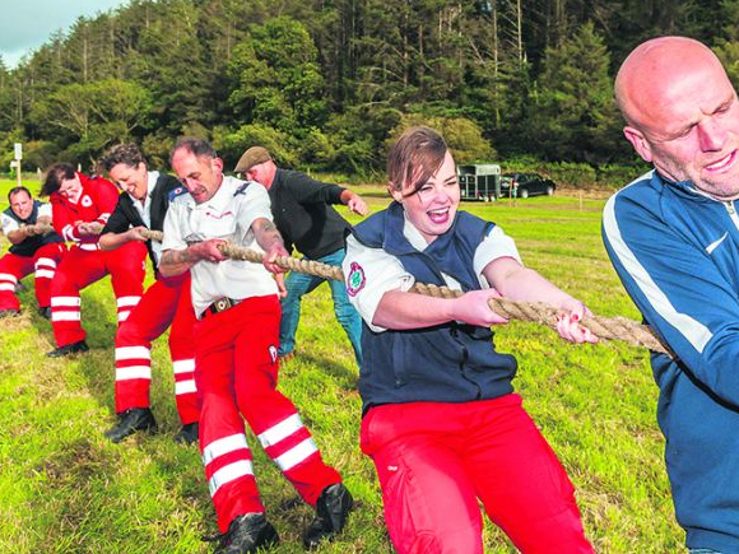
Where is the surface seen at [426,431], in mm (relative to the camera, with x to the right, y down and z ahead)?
(208, 566, 2449)

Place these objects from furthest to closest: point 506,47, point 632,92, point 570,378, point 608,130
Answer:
point 506,47 → point 608,130 → point 570,378 → point 632,92

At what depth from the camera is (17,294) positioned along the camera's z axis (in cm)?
1126

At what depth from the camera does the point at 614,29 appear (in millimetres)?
61769

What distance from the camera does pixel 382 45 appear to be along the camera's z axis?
232 feet

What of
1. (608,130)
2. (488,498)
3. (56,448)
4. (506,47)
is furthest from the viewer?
(506,47)

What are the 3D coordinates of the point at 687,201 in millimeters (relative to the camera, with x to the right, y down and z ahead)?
(868, -205, 1824)

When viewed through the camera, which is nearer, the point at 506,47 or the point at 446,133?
the point at 446,133

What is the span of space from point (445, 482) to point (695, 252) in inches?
44.3

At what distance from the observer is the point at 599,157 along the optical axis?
168ft

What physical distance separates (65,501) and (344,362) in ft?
11.4

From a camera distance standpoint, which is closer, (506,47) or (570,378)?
(570,378)

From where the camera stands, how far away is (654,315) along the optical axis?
1817mm

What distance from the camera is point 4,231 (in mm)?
9754

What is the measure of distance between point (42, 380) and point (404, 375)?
18.2 feet

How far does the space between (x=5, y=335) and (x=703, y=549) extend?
886cm

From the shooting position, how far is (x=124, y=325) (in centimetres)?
567

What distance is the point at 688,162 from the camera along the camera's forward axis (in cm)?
179

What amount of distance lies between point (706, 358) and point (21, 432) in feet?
17.5

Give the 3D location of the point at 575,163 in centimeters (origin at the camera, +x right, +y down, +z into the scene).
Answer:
(1597, -879, 5189)

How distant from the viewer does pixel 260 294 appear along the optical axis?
4.24 meters

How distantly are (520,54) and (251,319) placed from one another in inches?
2597

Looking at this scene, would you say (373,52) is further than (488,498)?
Yes
